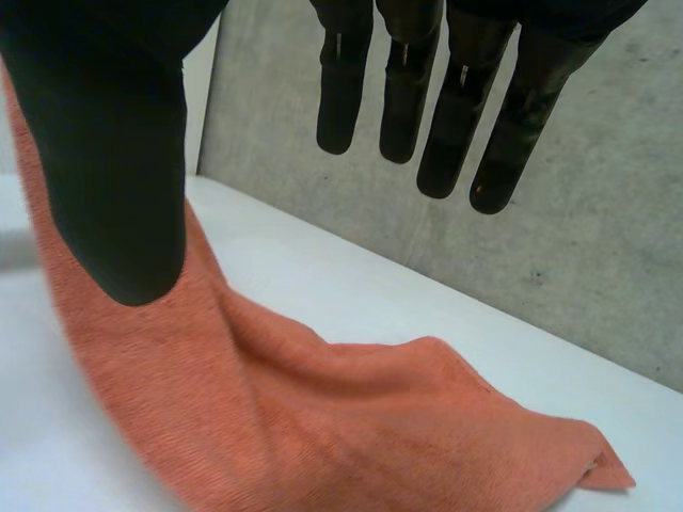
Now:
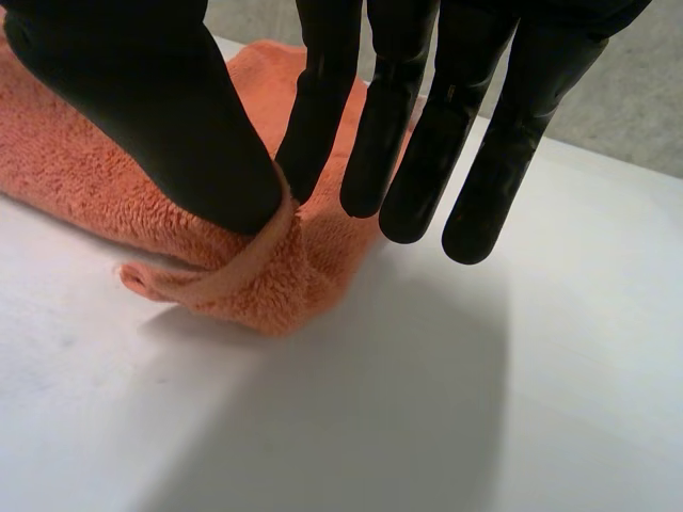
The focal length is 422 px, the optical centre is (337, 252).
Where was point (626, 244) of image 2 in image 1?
out of view
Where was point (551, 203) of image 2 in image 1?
out of view
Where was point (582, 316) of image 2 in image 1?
out of view
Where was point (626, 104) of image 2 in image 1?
out of view
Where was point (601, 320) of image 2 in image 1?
out of view
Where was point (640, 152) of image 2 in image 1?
out of view
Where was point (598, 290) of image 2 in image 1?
out of view
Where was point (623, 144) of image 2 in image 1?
out of view
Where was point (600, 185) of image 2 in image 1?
out of view
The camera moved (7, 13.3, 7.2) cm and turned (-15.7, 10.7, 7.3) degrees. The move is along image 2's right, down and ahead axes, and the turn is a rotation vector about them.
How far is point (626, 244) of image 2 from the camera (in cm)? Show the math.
In image 1: out of view, so can't triangulate
Depth ≈ 39.5 cm
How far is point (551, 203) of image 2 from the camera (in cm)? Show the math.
In image 1: out of view, so can't triangulate
Depth ≈ 42.7 cm
